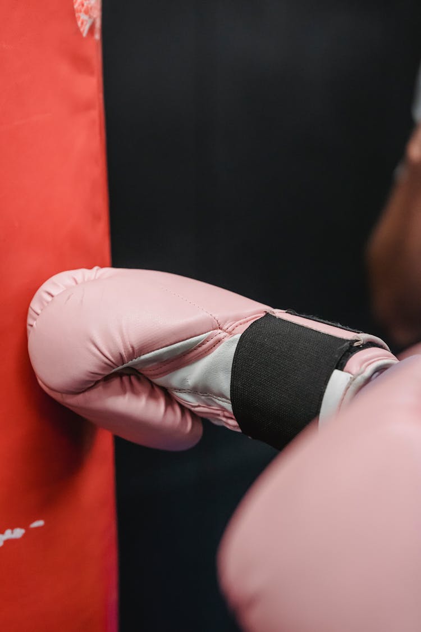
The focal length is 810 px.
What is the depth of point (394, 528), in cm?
42.5
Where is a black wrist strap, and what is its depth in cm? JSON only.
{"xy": [282, 377], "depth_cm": 57.2}
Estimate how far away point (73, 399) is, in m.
0.63
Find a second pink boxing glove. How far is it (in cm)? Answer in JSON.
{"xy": [189, 357], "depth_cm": 61.2}
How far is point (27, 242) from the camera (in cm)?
63.1
